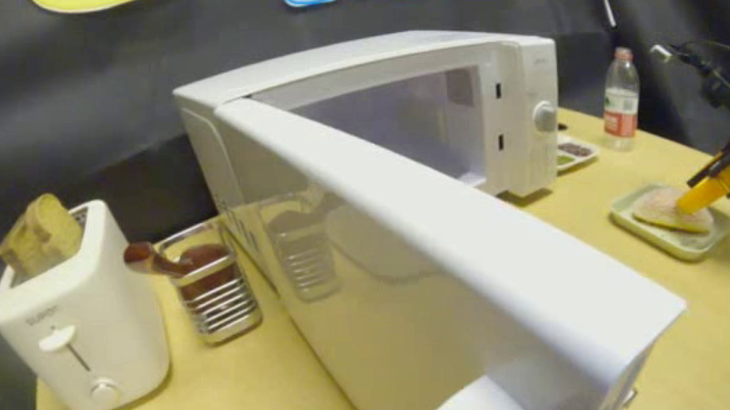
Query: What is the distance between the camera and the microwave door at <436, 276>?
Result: 0.135 m
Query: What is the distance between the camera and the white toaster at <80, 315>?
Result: 0.329 m
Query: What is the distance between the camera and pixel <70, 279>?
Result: 0.325 m
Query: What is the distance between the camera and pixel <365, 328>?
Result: 0.225 m
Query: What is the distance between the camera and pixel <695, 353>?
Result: 0.338 m
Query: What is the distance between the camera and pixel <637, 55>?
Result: 1.054 m
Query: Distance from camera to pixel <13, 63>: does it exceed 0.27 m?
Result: yes
